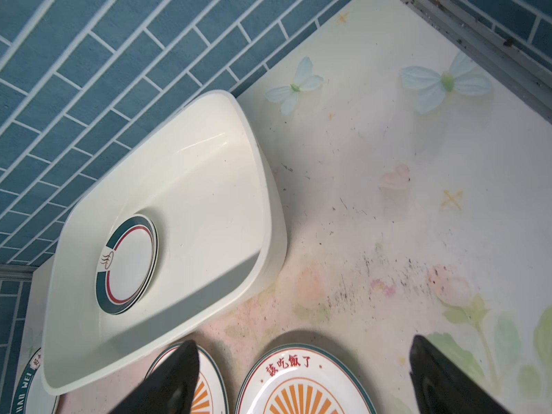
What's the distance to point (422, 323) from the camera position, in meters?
Estimated at 0.227 meters.
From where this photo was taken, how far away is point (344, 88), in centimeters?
37.4 centimeters from the camera.
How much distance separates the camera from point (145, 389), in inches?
Depth: 2.8 inches.
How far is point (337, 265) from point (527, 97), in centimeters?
That's roughly 28.5 centimeters.
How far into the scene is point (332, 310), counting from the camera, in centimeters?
The camera is 27.8 centimeters from point (332, 310).
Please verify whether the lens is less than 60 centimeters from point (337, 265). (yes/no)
Yes.
